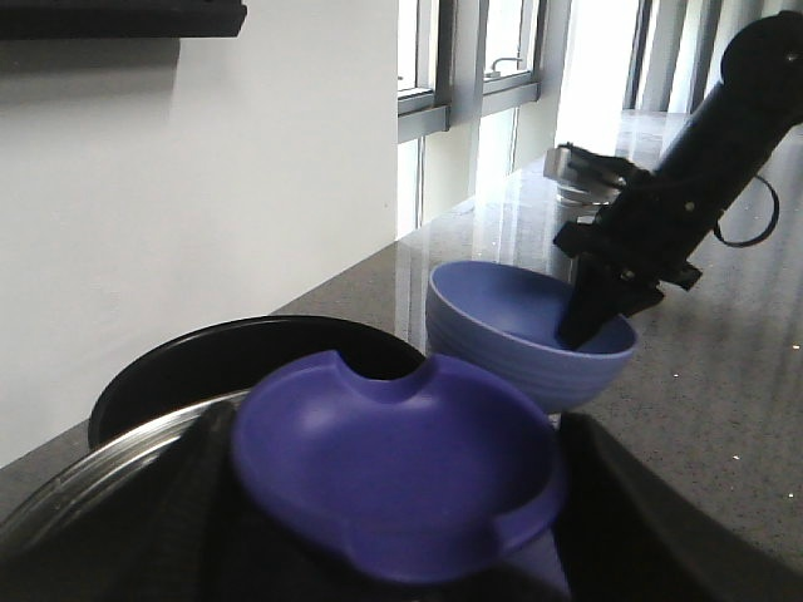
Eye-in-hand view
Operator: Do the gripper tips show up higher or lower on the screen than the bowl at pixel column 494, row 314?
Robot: lower
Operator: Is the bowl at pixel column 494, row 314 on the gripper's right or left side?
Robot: right
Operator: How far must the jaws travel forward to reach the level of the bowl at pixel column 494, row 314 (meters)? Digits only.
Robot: 0.338
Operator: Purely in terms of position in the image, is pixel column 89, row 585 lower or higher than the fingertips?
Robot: lower
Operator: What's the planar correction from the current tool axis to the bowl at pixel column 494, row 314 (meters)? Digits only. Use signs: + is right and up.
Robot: (0.076, -0.123)
